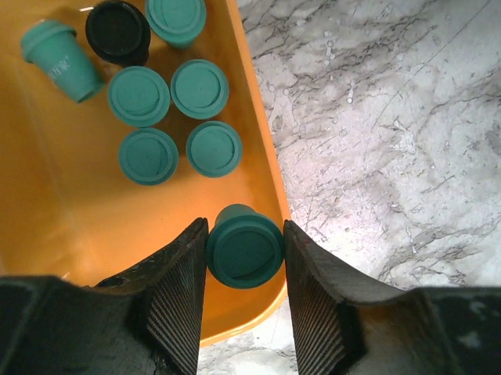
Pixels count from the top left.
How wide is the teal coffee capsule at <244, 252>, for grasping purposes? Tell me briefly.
Something like 0.034 m.

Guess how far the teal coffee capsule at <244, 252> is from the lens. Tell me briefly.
Estimated at 0.130 m.

